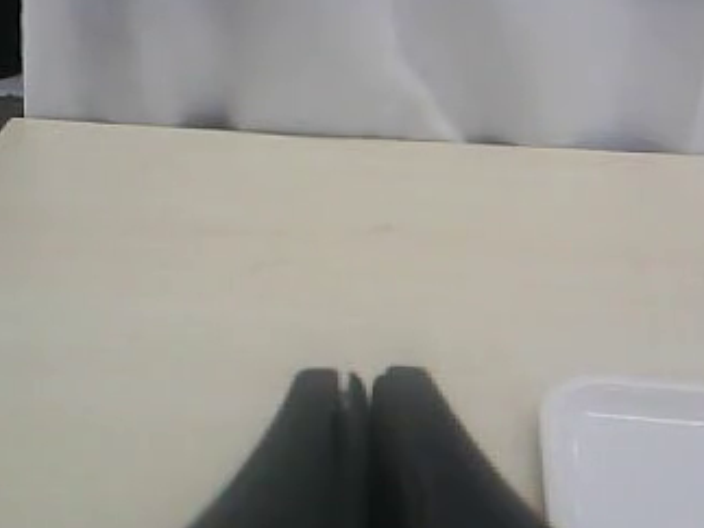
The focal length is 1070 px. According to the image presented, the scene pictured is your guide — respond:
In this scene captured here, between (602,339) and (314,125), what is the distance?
26.4cm

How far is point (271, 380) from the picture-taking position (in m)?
0.47

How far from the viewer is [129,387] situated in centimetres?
47.0

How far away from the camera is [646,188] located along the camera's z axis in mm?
647

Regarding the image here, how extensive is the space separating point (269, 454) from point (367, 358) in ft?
1.30

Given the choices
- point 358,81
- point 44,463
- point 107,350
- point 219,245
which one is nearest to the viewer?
point 44,463

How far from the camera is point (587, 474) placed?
0.43 m

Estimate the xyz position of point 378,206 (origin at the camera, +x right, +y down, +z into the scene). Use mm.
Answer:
(15, -34, 620)

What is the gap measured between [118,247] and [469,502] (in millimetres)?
505

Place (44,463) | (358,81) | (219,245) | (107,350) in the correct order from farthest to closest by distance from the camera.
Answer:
(358,81) → (219,245) → (107,350) → (44,463)

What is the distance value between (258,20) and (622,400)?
331 millimetres

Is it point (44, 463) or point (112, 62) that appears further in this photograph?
point (112, 62)

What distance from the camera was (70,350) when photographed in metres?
0.49

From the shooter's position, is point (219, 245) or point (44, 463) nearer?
point (44, 463)

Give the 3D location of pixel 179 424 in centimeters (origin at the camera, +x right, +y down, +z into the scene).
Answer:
(-7.1, 6.6, 44.9)

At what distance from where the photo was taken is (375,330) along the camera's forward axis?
1.669 ft

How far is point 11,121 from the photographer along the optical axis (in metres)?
0.71

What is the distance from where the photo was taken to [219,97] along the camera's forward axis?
0.68 meters

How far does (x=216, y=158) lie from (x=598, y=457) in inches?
13.11

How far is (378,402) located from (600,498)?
0.33m

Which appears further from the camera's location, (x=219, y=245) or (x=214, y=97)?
(x=214, y=97)

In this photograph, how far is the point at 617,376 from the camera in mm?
481

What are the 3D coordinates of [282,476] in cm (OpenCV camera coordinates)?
(-0.6, 1.8, 9.2)
